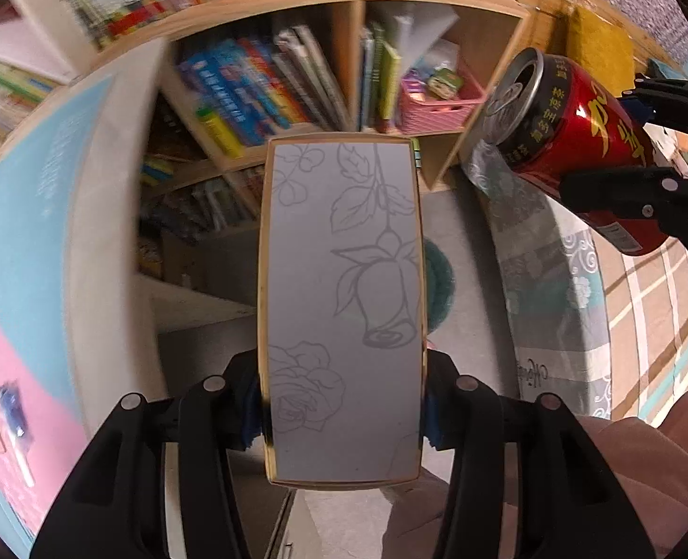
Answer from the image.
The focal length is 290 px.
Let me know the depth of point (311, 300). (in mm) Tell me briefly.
Maybe 77 millimetres.

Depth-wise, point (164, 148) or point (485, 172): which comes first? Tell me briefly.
Point (164, 148) is the nearer one.

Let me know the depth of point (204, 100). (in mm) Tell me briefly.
The camera is 394 millimetres from point (204, 100).

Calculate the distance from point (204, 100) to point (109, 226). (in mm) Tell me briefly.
The distance is about 368 millimetres.

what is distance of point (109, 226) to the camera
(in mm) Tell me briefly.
Approximately 158 millimetres.

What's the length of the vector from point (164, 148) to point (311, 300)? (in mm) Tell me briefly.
Looks like 611 millimetres.

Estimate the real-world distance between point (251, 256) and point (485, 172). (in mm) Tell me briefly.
Best guess: 762 millimetres.

